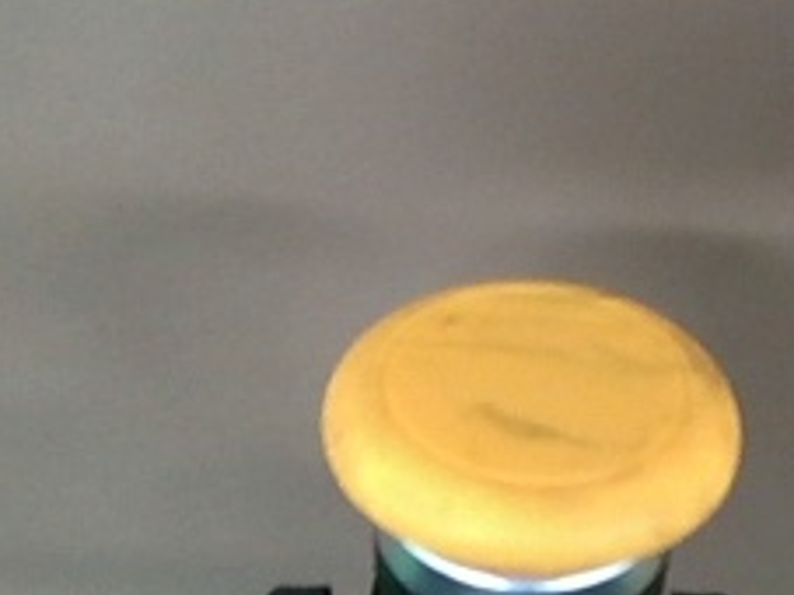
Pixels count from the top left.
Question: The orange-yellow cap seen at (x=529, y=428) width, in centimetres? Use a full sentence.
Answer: The orange-yellow cap seen at (x=529, y=428) is roughly 4 cm across.

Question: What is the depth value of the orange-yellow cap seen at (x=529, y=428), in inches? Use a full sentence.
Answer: The depth of the orange-yellow cap seen at (x=529, y=428) is 5 in.

